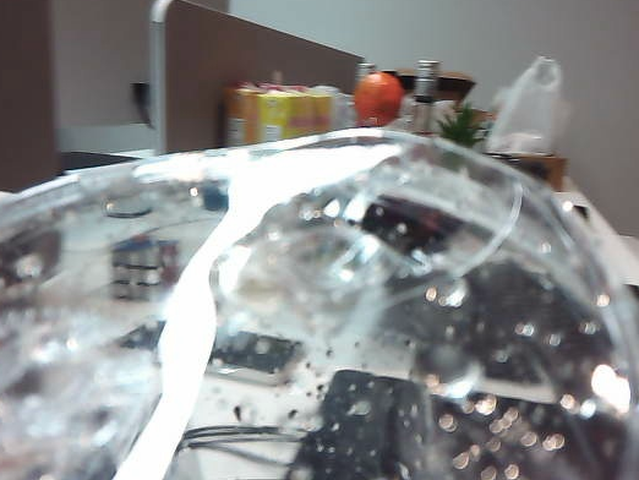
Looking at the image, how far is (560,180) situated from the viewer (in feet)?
4.67

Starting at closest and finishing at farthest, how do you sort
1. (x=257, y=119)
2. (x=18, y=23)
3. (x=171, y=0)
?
(x=18, y=23) < (x=171, y=0) < (x=257, y=119)

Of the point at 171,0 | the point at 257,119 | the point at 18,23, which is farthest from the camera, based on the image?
the point at 257,119

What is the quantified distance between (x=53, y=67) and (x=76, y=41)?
1.414 feet

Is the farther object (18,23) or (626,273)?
(626,273)

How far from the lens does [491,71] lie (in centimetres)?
168.3

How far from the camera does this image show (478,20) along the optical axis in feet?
5.43

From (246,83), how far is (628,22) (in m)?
1.25

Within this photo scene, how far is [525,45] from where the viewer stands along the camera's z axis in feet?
5.41

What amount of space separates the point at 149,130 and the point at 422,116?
0.64 m

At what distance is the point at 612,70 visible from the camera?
1625mm

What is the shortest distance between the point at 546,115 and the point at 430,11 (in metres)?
0.49

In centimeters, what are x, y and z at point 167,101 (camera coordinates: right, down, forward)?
(-20.9, -19.1, 77.2)

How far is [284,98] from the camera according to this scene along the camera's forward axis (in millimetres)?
809

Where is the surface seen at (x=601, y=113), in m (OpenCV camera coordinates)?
(0.839, -0.377, 1.657)

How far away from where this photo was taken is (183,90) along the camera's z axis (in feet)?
2.63

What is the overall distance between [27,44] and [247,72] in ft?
1.49

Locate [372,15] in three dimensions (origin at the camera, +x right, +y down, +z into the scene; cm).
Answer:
(16.2, -68.3, 170.1)

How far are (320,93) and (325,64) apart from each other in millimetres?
352

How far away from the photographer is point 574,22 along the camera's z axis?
161.2cm

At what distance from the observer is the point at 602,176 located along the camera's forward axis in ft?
5.57
